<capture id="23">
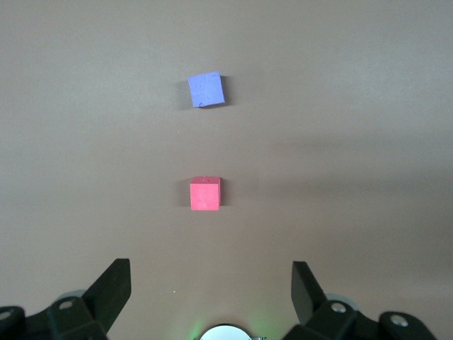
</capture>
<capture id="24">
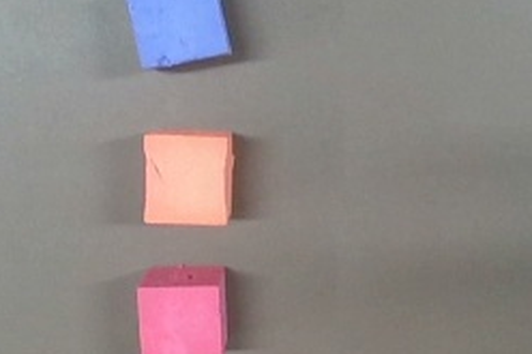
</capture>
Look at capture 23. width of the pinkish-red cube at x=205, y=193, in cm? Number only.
6.4
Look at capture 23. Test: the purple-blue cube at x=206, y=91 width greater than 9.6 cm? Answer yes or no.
no
